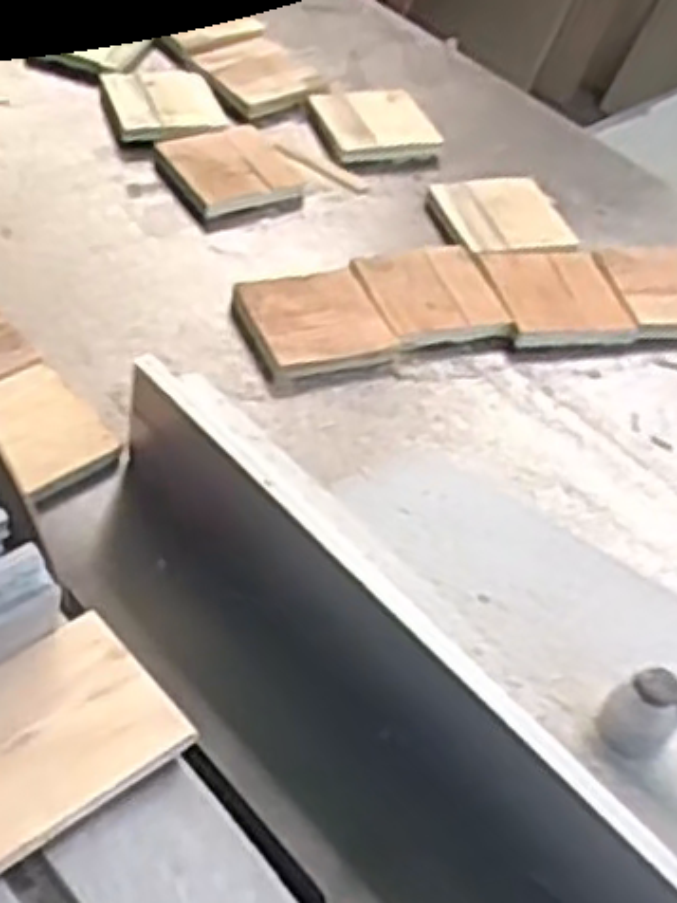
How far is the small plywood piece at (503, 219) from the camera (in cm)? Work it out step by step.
Edges: (427, 187), (579, 245)
Physical span: about 12.2 cm
Span in pixels = sqrt((579 - 427)^2 + (245 - 187)^2) = 163 px
Focal length: about 1240 px
Distance = focal length * physical span / span in pixels = 1240 * 12.2 / 163 = 92.8 cm
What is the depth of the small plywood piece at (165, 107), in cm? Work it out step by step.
Edges: (104, 110), (219, 102)
Physical span: about 9.4 cm
Span in pixels = sqrt((219 - 104)^2 + (110 - 102)^2) = 115 px
Distance = focal length * physical span / span in pixels = 1240 * 9.4 / 115 = 101.4 cm
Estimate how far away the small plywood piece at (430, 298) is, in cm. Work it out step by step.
Edges: (349, 264), (509, 332)
Physical span: about 12.3 cm
Span in pixels = sqrt((509 - 349)^2 + (332 - 264)^2) = 174 px
Distance = focal length * physical span / span in pixels = 1240 * 12.3 / 174 = 87.7 cm
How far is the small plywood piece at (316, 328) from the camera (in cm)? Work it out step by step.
Edges: (246, 339), (375, 306)
Physical span: about 9.2 cm
Span in pixels = sqrt((375 - 246)^2 + (339 - 306)^2) = 133 px
Distance = focal length * physical span / span in pixels = 1240 * 9.2 / 133 = 85.8 cm
